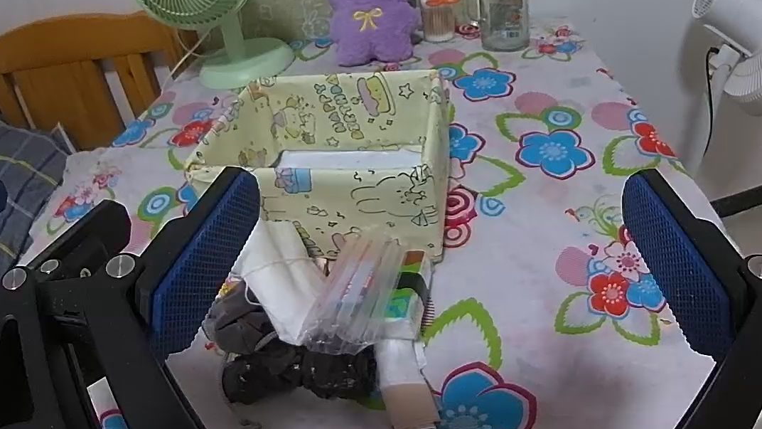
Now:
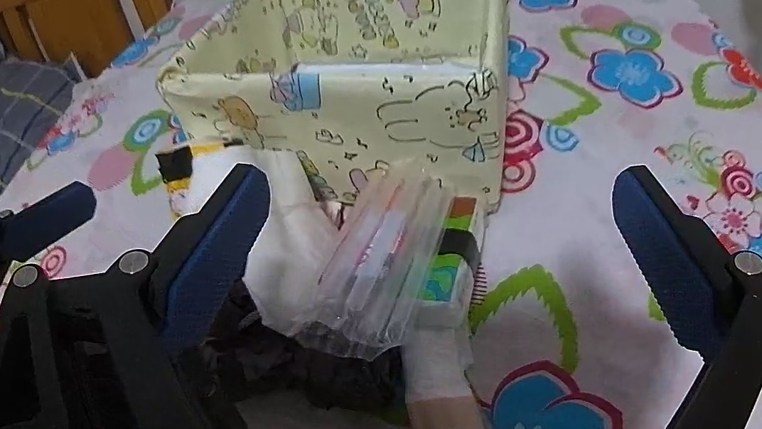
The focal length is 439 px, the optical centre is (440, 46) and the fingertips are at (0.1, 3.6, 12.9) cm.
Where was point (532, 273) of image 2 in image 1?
[467, 303]
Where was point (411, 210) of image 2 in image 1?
[377, 260]
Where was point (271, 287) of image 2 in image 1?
[284, 313]
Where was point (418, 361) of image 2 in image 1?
[386, 359]
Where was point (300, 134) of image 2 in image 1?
[296, 209]
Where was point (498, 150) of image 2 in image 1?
[438, 217]
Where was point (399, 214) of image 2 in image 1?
[369, 263]
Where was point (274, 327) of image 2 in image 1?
[288, 340]
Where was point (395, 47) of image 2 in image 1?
[361, 138]
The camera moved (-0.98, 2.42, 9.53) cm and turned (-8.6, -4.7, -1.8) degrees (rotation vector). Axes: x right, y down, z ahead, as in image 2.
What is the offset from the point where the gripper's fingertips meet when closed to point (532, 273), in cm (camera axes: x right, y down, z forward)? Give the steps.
Match in image 1: (467, 303)
Lens distortion: too large to triangulate
Depth by eye ≈ 20.3 cm
Right of the camera ≈ 4.8 cm
Down from the camera ≈ 11.8 cm
Offset = (right, down, depth) − fingertips = (4.8, 11.8, 20.3) − (0.1, 3.6, 12.9) = (4.7, 8.2, 7.4) cm
Between the fingers? no
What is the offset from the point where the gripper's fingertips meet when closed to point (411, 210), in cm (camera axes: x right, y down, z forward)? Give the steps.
Match in image 1: (377, 260)
Lens distortion: too large to triangulate
Depth by eye ≈ 19.8 cm
Right of the camera ≈ -1.4 cm
Down from the camera ≈ 7.8 cm
Offset = (right, down, depth) − fingertips = (-1.4, 7.8, 19.8) − (0.1, 3.6, 12.9) = (-1.5, 4.2, 6.9) cm
Between the fingers? no
